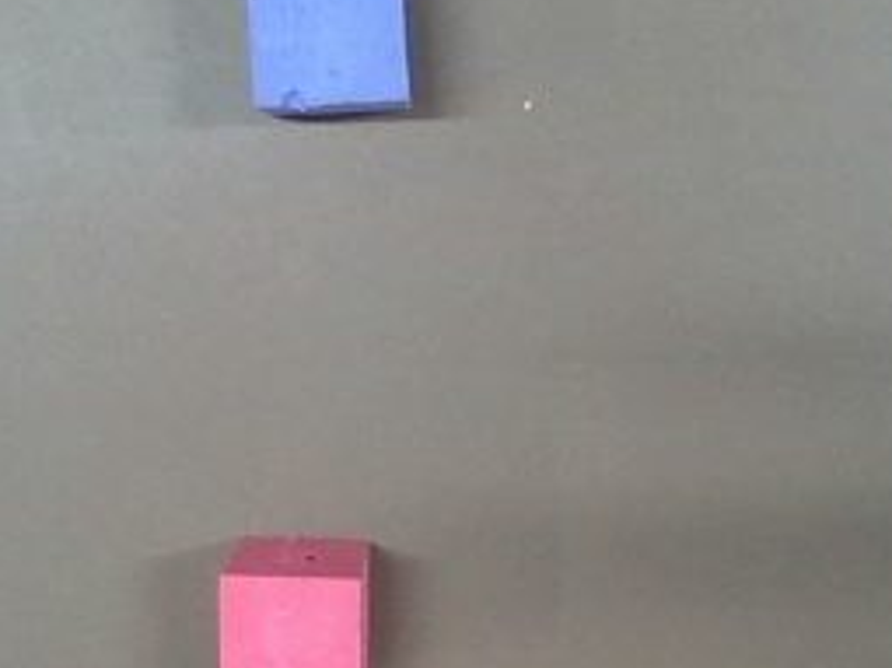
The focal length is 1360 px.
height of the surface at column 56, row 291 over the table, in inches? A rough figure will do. 0
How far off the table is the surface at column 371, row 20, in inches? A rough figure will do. 2
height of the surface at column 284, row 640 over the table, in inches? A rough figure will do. 2
